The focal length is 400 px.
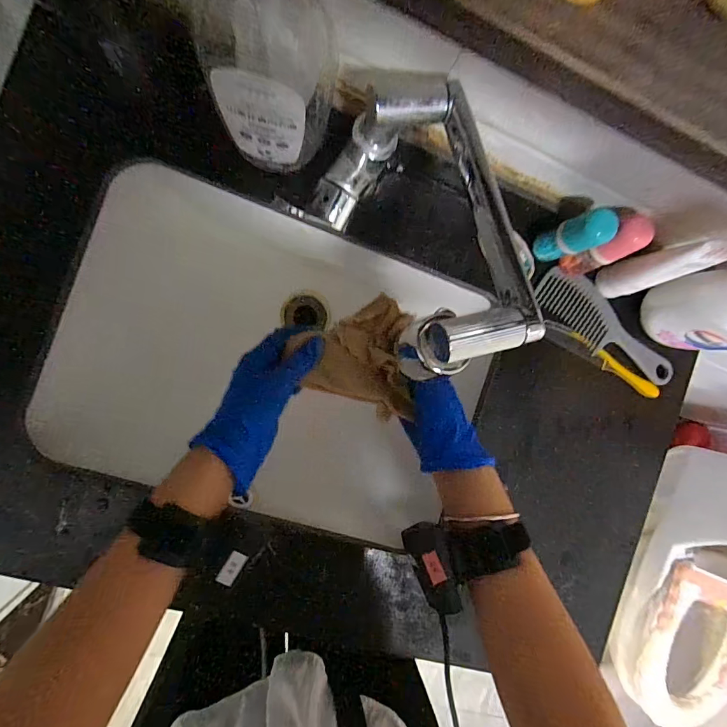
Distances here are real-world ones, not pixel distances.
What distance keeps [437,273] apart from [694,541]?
3.351 feet

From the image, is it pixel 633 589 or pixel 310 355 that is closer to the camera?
pixel 310 355

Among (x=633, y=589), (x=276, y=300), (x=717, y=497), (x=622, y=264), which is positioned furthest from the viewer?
(x=633, y=589)

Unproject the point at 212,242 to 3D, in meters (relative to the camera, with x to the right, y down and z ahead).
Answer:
(-0.188, -0.151, 0.497)

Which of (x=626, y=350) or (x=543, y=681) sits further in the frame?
(x=626, y=350)

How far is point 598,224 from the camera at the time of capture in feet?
1.251

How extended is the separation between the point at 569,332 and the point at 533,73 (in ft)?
1.281

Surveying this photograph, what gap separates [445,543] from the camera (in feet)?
1.126

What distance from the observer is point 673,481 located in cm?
99.9

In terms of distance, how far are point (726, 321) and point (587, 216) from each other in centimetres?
17.3

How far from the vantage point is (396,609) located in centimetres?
45.6

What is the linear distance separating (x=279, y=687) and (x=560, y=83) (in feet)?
1.687

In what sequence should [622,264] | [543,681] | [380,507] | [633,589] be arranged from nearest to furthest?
[543,681], [622,264], [380,507], [633,589]

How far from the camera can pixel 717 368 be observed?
44.69 inches

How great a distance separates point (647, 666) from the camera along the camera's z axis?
0.998m

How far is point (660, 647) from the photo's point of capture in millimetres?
989

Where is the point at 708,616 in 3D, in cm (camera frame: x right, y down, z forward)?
(90.8, 66.7, 105.0)

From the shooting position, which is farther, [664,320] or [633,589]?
[633,589]

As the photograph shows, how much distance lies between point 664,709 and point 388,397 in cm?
121.8

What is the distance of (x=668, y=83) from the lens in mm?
133

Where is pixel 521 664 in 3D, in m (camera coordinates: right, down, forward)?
(0.122, 0.233, 0.307)

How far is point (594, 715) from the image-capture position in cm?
27.7

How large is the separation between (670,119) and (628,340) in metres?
0.400
